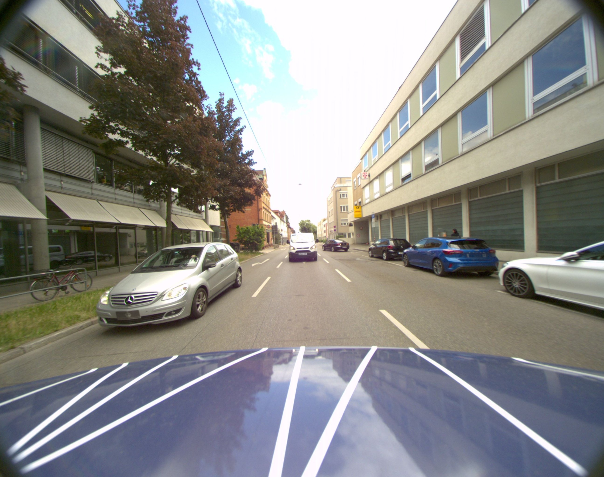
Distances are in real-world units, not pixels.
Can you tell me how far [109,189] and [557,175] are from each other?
20668 mm

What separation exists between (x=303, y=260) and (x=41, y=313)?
36.2ft

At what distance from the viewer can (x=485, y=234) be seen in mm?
11115

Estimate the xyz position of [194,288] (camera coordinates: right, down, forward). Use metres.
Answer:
(-2.26, 0.99, 4.41)

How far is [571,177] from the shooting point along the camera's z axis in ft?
24.3

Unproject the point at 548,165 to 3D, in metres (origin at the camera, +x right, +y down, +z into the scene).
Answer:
(8.94, -2.75, 7.72)

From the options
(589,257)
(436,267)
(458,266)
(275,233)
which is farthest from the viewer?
(275,233)

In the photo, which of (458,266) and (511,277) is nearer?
(511,277)

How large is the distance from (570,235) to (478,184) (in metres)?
3.95

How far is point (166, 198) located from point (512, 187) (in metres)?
15.4

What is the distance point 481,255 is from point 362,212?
22.8 metres

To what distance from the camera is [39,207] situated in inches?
320

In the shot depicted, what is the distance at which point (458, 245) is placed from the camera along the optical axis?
729 centimetres

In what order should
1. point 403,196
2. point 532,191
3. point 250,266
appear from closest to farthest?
point 532,191, point 250,266, point 403,196

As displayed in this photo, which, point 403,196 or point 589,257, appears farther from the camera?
point 403,196

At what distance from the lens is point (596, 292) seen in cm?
350

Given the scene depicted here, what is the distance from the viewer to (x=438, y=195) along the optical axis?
13353 mm

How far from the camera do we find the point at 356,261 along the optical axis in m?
14.4

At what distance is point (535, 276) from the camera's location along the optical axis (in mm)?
4506

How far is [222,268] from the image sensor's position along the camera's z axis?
5.93 meters

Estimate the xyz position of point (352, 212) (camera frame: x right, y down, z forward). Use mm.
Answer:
(8169, -4670, 35035)

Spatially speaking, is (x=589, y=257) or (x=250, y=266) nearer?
(x=589, y=257)

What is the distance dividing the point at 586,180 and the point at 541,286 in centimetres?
595
